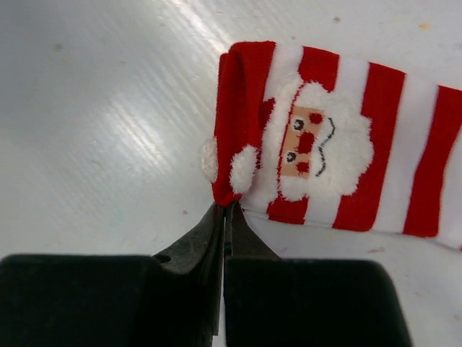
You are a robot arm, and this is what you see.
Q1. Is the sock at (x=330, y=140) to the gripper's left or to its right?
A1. Right.

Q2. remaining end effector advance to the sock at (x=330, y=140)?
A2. 1.8 centimeters.

